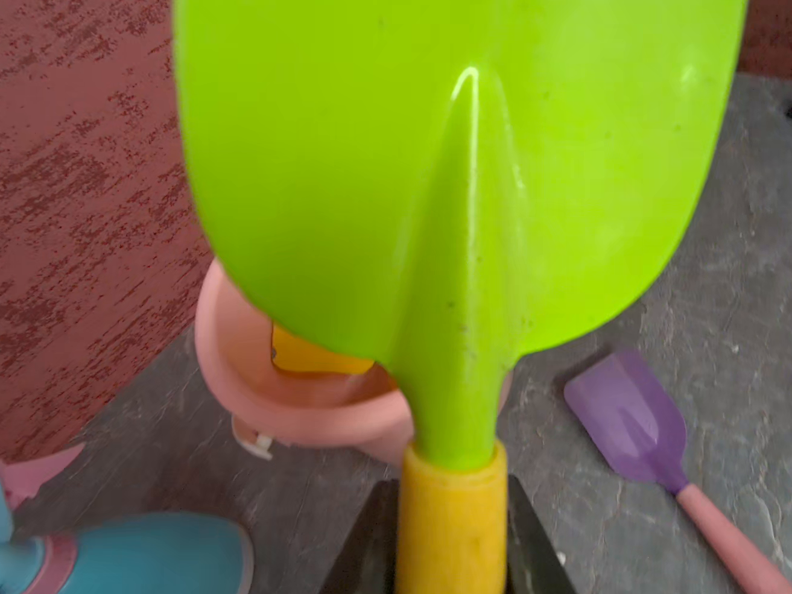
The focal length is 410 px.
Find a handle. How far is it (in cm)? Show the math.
Location: (452, 505)
Endpoints: (397, 536), (505, 538)
Apparent size = √((505 - 397)² + (538 - 536)²) = 108 px
True size ≈ 1.7 cm
Depth = focal length · true size / apparent size = 410 · 1.7 / 108 = 6.5 cm
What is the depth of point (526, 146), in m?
0.068
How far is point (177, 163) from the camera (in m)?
0.457
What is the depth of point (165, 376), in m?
0.468
